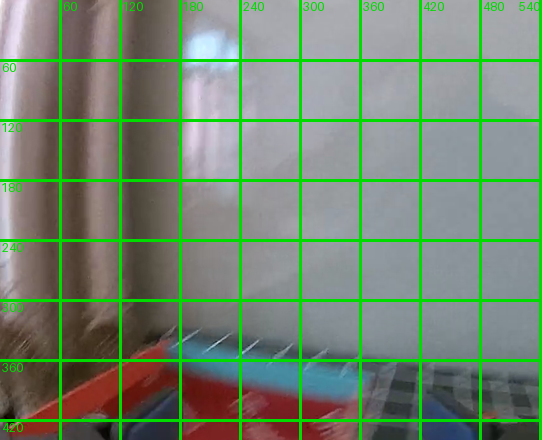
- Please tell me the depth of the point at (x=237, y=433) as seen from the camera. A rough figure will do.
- 33 cm.
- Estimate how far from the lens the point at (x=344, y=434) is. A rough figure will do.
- 24 cm.
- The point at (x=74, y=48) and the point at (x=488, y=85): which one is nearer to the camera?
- The point at (x=488, y=85).
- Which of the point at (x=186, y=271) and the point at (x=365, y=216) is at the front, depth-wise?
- The point at (x=365, y=216).
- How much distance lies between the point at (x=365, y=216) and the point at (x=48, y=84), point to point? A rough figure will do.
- 41 cm.
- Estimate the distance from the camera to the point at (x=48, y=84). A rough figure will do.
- 53 cm.
